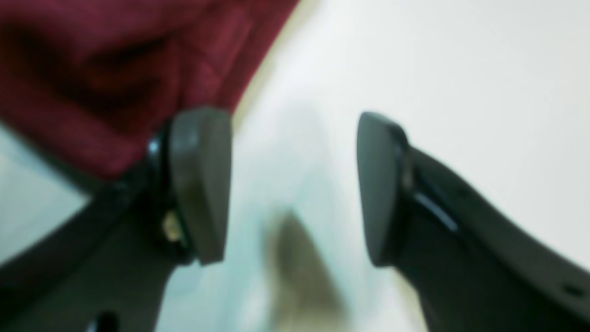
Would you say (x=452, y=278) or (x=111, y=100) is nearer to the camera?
(x=452, y=278)

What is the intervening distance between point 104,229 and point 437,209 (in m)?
0.066

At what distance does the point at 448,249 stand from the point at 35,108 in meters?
0.158

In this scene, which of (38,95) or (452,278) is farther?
(38,95)

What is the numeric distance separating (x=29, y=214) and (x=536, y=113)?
0.195m

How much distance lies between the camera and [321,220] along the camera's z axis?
0.132 meters

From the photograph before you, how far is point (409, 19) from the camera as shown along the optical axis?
5.18 inches

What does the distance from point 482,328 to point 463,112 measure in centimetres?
8.3

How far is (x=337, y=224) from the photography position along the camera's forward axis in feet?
0.429

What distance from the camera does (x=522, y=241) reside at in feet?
0.209

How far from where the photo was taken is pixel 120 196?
0.263ft

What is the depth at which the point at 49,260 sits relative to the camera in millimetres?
61

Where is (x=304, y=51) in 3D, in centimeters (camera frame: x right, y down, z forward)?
(0.4, -4.3, 13.7)

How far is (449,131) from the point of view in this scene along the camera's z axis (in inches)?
5.01

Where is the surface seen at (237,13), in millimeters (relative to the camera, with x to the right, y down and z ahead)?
(-22, -59, 140)

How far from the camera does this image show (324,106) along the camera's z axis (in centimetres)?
13.5

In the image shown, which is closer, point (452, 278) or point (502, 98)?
point (452, 278)

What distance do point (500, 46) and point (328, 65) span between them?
0.194 ft

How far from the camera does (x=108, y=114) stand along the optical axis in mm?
141

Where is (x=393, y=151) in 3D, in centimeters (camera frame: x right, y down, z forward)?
(2.3, -0.3, 8.4)

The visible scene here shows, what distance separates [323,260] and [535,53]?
0.101 meters
